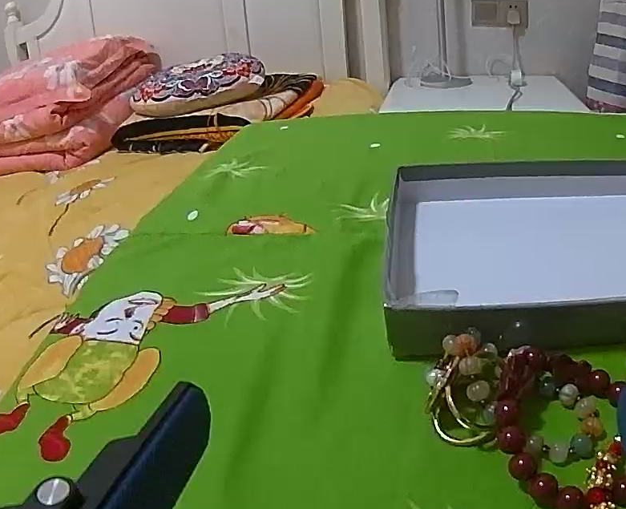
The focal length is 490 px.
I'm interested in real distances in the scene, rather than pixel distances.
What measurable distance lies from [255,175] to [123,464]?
1.348ft

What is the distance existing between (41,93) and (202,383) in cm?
132.1

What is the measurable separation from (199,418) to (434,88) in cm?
133.4

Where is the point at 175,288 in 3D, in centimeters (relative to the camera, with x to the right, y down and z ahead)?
(-9.5, 2.3, 33.1)

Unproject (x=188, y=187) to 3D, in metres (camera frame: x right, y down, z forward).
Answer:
(-0.124, -0.065, 0.476)

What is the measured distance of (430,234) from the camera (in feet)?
1.079

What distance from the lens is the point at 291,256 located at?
13.35 inches

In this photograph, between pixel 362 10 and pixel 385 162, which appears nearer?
pixel 385 162

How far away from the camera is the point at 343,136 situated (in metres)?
0.536

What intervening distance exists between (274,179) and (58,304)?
1.344 ft

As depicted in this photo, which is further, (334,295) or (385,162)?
(385,162)

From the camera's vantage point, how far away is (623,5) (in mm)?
914

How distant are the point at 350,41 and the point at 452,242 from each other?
50.31 inches

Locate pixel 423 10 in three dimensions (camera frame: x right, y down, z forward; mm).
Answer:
(304, -731, 1327)

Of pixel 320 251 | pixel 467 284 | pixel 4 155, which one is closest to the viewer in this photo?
pixel 467 284

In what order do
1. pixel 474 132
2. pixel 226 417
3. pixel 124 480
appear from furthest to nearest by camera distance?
pixel 474 132, pixel 226 417, pixel 124 480

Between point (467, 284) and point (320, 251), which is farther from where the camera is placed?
point (320, 251)

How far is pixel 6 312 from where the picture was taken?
0.652 metres

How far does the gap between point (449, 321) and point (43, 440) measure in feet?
0.732

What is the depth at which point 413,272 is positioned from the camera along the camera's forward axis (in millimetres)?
295

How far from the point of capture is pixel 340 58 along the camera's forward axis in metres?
1.436

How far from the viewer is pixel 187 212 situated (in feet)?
1.388

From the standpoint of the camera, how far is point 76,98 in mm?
1195
